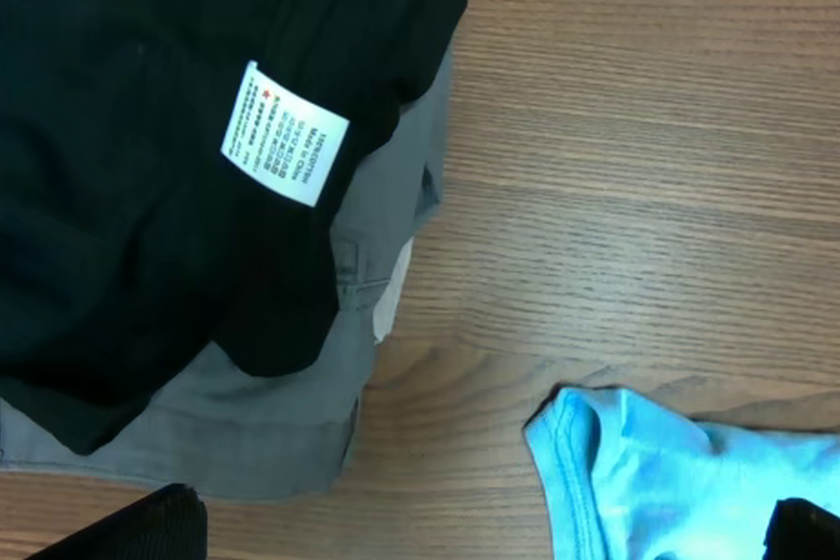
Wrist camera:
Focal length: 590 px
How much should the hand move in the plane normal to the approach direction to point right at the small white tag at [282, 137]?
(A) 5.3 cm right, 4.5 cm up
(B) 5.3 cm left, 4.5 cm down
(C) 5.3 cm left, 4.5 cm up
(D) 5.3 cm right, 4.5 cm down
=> C
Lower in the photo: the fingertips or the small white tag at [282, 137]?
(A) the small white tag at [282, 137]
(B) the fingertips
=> B
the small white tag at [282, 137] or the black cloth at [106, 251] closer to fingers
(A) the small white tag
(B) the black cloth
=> A
